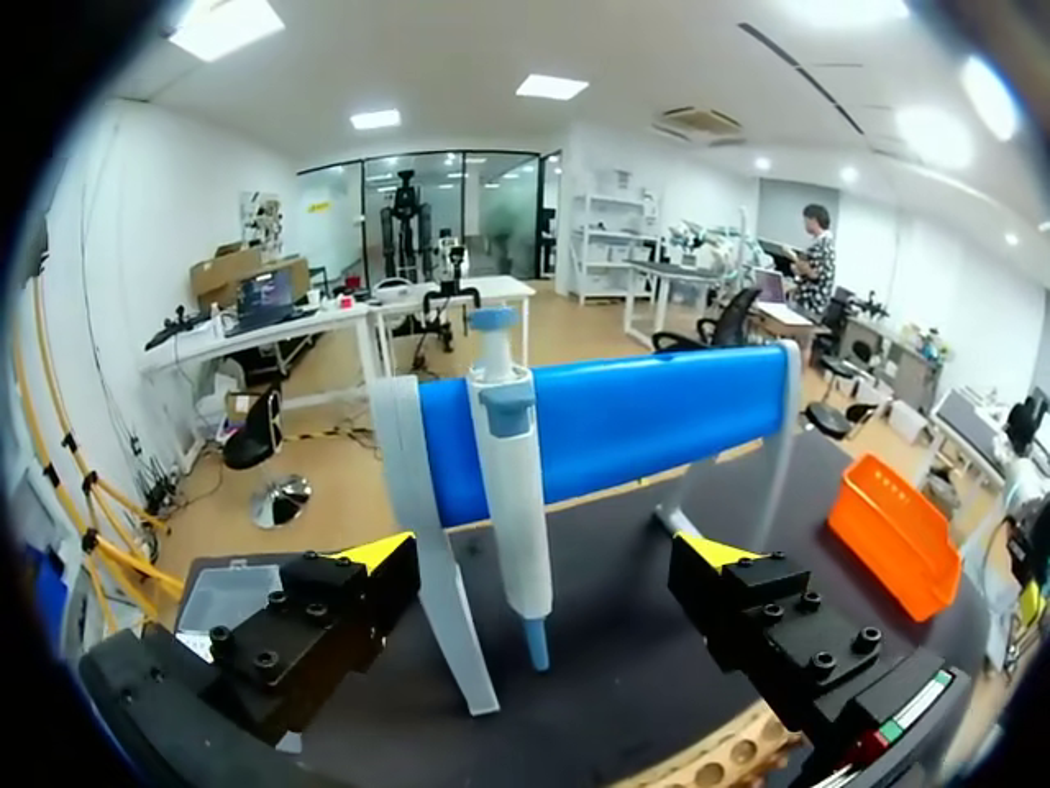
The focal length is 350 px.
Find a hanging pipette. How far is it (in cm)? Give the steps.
Pixel: (511, 493)
Edges: (485, 492), (542, 486)
Size in pixels = √((542 − 485)² + (492 − 486)²) = 57 px
Real size ≈ 2.3 cm
Distance from the camera = focal length × real size / size in pixels = 350 × 2.3 / 57 = 14.1 cm
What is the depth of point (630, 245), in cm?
425.1
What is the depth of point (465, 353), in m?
2.819
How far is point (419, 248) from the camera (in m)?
2.609
